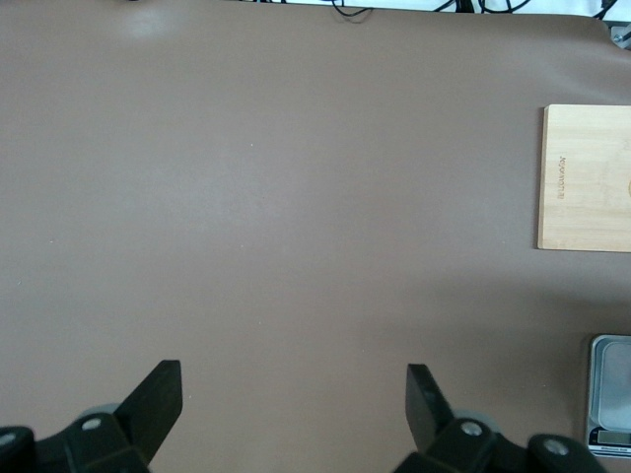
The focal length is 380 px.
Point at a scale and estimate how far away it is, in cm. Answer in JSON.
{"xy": [609, 367], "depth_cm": 61.1}
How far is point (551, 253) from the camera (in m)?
0.646
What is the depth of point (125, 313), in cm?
67.8
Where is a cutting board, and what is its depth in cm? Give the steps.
Location: (586, 165)
Edge pixels: (584, 105), (584, 249)
Size in pixels = 249 - 105 = 144 px
Real size ≈ 24.0 cm
Depth = focal length * real size / size in pixels = 380 * 24.0 / 144 = 63.3 cm
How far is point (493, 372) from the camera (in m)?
0.655
